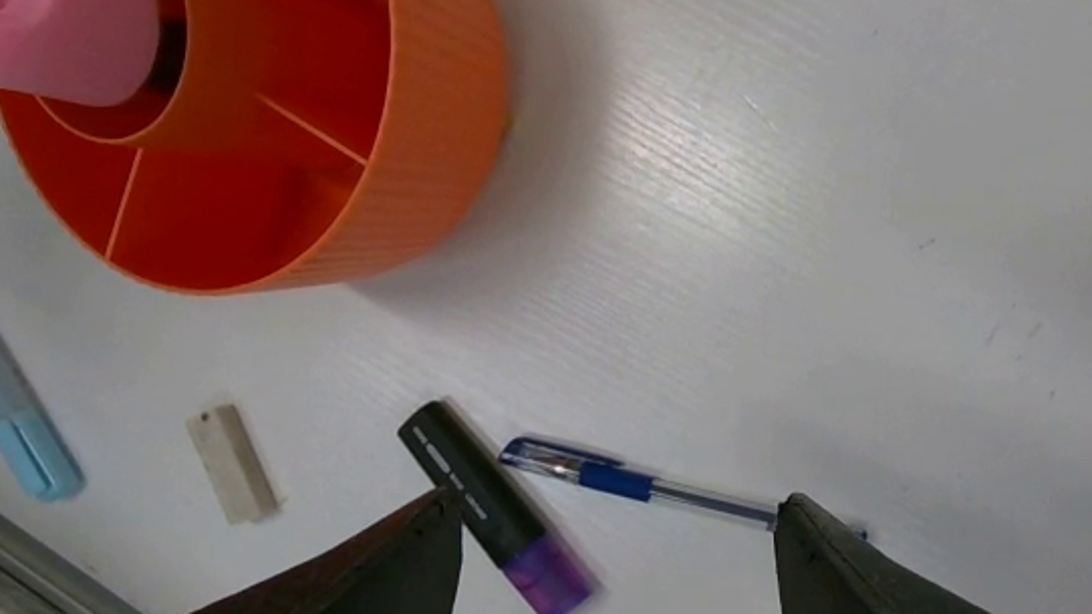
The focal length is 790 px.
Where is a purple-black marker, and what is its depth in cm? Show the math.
Position in the image: (500, 518)
Edges: (415, 415), (574, 607)
Size in the image = √((574 - 415)² + (607 - 415)²) = 249 px
True size ≈ 10.3 cm
Distance from the camera = focal length · true size / size in the image = 790 · 10.3 / 249 = 32.7 cm
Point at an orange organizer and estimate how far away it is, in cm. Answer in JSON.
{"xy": [327, 135], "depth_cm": 22.8}
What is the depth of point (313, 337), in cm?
34.7
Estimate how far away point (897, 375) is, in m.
0.283
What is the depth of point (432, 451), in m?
0.328
